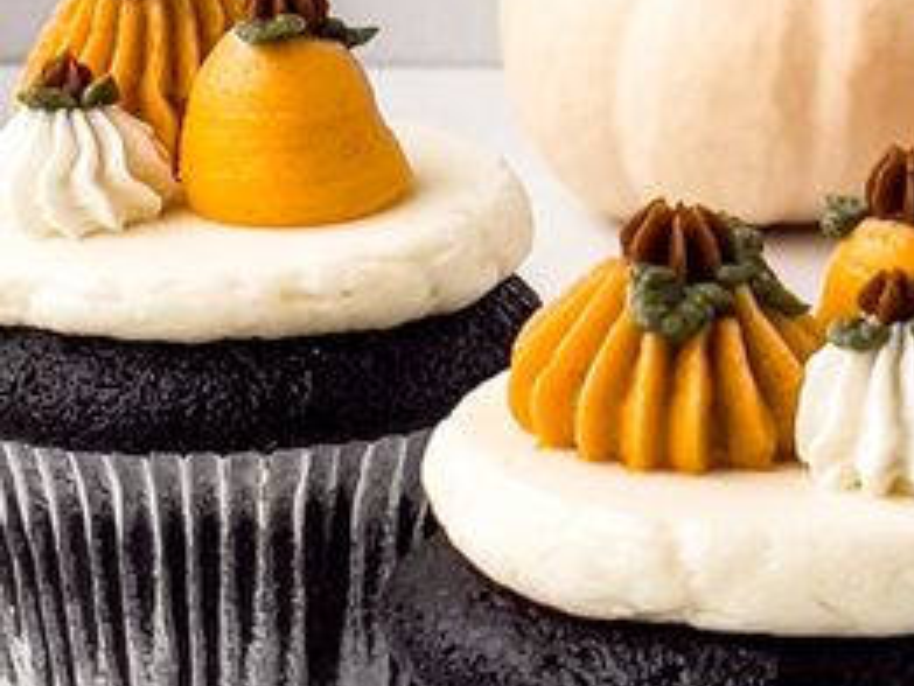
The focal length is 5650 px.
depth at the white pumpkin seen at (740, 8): 76.7 centimeters
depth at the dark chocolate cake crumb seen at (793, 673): 51.6 centimeters
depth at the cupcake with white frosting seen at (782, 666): 51.6 centimeters
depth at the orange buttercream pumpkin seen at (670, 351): 52.9 centimeters
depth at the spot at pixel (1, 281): 58.9 centimeters
